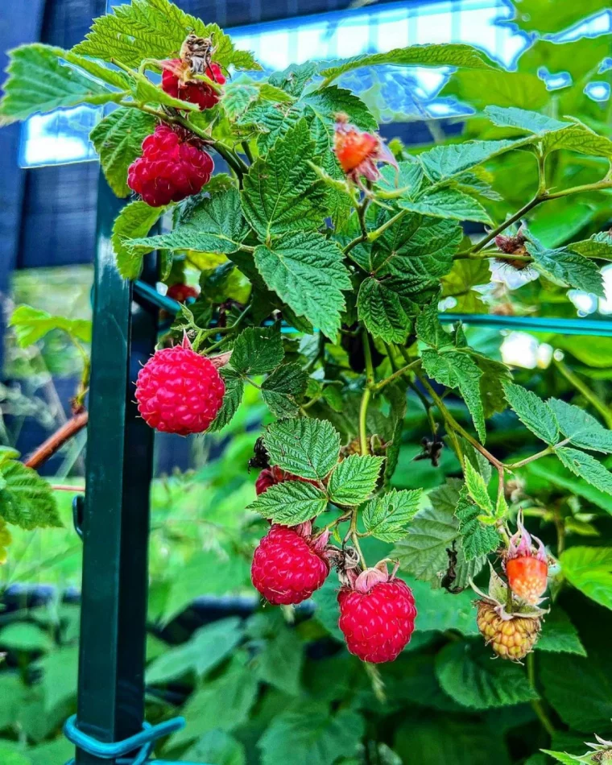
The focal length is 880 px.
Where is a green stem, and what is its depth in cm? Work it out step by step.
Pixel: (365, 395)
Endpoints: (362, 453), (364, 329)
Span in pixels = √((364 − 362)² + (453 − 329)²) = 124 px
True span ≈ 3.3 cm
Distance = focal length × true span ÷ span in pixels = 880 × 3.3 ÷ 124 = 23.4 cm
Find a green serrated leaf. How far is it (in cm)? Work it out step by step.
Pixel: (415, 59)
Endpoints: (320, 72), (483, 54)
Span in pixels = √((483 − 320)² + (72 − 54)²) = 164 px
True span ≈ 3.9 cm
Distance = focal length × true span ÷ span in pixels = 880 × 3.9 ÷ 164 = 20.9 cm
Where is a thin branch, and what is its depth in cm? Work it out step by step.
Pixel: (457, 426)
Endpoints: (416, 373), (498, 469)
Span in pixels = √((498 − 416)² + (469 − 373)²) = 126 px
True span ≈ 3.4 cm
Distance = focal length × true span ÷ span in pixels = 880 × 3.4 ÷ 126 = 23.7 cm
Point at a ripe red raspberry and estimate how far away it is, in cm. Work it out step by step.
Pixel: (179, 390)
Endpoints: (167, 348), (191, 432)
Span in pixels = √((191 − 167)² + (432 − 348)²) = 87 px
True span ≈ 2.0 cm
Distance = focal length × true span ÷ span in pixels = 880 × 2.0 ÷ 87 = 20.2 cm
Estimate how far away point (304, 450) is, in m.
0.211
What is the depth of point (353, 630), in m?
0.200
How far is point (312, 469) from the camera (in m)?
0.208
